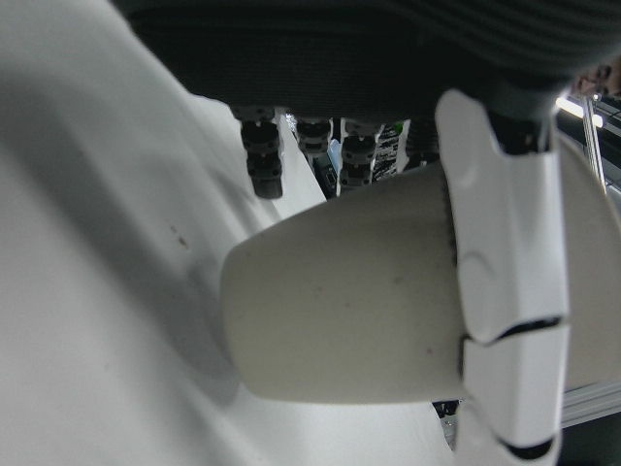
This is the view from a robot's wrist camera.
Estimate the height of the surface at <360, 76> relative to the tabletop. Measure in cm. about 7.8 cm
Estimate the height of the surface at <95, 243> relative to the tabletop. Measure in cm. about 0.0 cm
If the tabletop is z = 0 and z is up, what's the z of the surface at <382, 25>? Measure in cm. about 8.4 cm
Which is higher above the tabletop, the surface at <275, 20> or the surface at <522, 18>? the surface at <522, 18>
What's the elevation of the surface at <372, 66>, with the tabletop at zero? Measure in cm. about 8.1 cm
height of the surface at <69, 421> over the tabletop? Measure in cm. about 0.0 cm
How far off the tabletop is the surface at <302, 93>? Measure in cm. about 6.6 cm
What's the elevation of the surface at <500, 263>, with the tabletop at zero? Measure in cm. about 8.7 cm
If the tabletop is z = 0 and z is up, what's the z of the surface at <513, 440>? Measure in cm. about 7.8 cm
